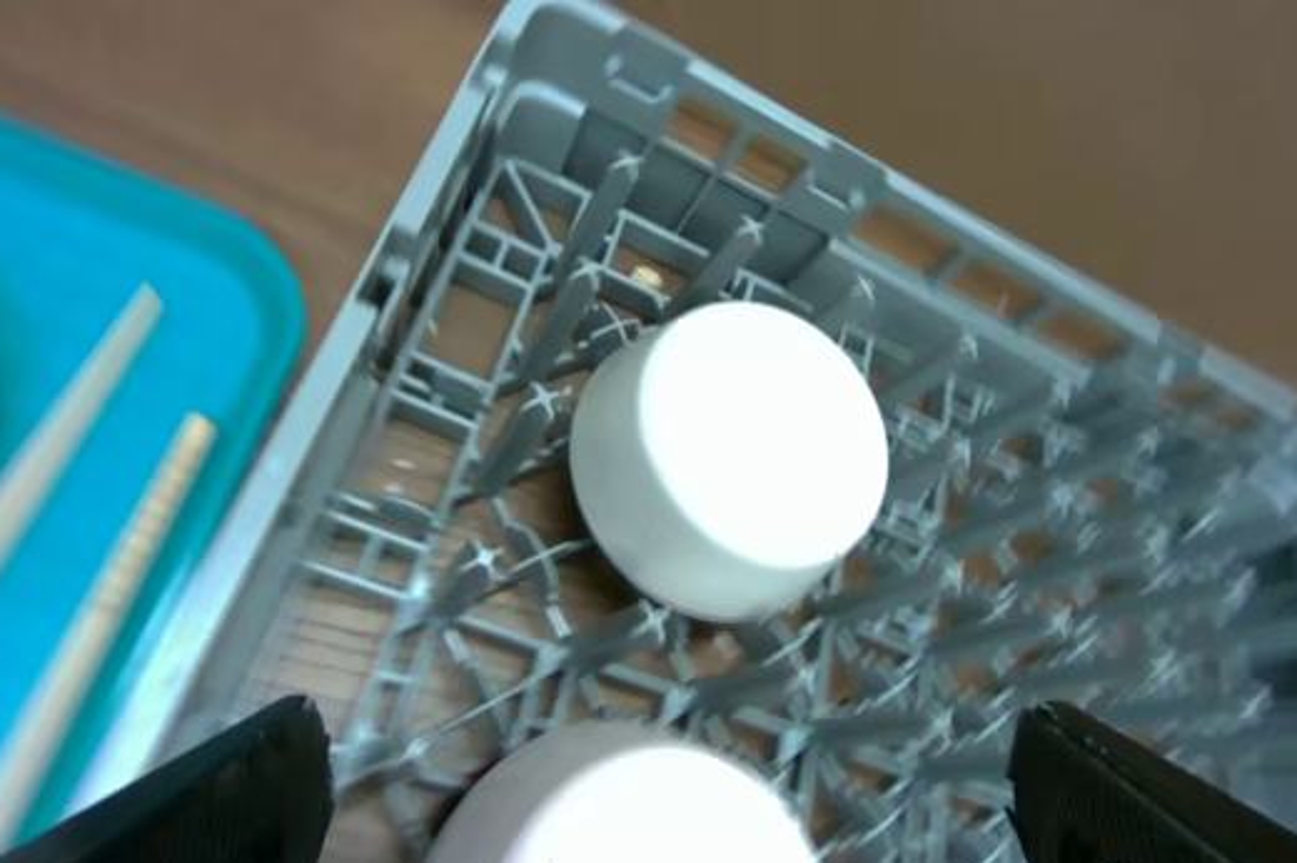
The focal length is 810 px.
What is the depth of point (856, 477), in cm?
27.8
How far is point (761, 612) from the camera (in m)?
0.289
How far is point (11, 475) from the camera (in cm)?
25.5
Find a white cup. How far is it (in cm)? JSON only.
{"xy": [732, 450], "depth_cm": 26.1}
